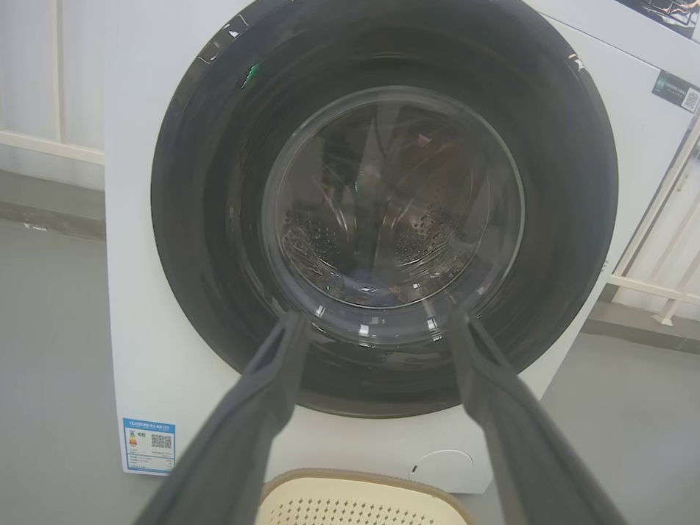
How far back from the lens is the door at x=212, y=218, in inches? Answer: About 14.0 inches.
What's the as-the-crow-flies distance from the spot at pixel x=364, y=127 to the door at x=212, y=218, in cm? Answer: About 17.2 centimetres.
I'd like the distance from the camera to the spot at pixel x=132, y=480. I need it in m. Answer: About 0.527 metres.
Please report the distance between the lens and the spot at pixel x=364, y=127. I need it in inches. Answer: About 14.0 inches.
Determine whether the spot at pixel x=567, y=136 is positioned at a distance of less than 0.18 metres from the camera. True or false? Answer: False.
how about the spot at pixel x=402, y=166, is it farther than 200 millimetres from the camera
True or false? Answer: True.
